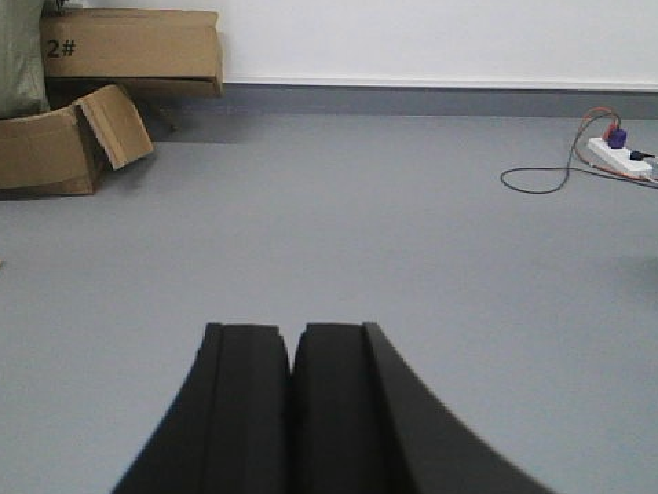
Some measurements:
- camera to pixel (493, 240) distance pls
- 1.78 meters
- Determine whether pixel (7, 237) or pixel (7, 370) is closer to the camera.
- pixel (7, 370)
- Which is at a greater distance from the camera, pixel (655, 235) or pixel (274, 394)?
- pixel (655, 235)
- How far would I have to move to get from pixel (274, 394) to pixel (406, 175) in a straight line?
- 1.95 meters
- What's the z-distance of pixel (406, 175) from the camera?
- 2.02 meters
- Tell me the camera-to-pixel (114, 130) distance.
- 1.82 meters
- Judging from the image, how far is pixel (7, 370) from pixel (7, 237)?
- 0.48 meters
